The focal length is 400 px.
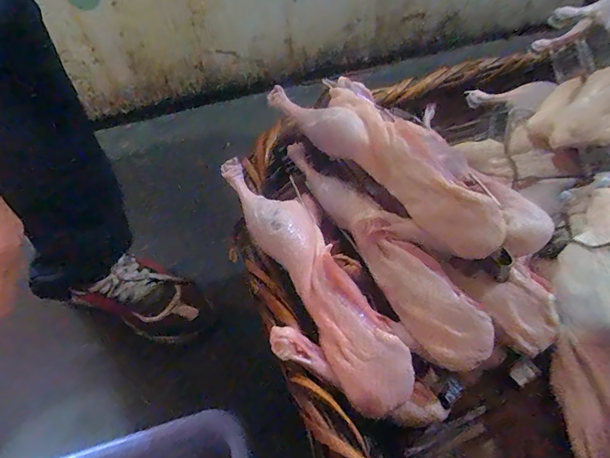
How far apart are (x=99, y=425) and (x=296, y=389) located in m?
0.476

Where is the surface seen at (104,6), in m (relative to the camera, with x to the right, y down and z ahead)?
(-0.372, -0.413, 0.739)

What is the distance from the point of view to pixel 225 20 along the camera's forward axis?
835 mm

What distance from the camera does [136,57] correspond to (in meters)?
0.834

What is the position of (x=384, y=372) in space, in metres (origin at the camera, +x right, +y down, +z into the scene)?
(0.055, 0.099, 0.276)

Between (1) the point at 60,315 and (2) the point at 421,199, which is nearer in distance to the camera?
(2) the point at 421,199

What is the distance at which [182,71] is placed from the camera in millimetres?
894

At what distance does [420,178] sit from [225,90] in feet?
2.565

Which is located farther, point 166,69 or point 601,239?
point 166,69

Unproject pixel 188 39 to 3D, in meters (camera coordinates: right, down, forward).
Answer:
(-0.245, -0.401, 0.841)

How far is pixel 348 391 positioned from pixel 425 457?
143mm

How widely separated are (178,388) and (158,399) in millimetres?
36

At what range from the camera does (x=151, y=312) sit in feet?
1.886

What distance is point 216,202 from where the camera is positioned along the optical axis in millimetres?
1044

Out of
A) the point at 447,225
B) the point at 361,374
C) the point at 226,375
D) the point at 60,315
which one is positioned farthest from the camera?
the point at 60,315

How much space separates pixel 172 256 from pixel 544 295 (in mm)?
886

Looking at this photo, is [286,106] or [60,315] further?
[60,315]

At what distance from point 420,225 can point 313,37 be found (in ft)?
2.490

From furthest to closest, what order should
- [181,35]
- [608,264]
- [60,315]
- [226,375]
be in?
1. [181,35]
2. [60,315]
3. [226,375]
4. [608,264]

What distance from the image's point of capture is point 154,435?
399 millimetres

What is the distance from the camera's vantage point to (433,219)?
30.9 centimetres

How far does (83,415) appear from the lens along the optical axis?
60.4 cm

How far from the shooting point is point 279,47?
91.4cm
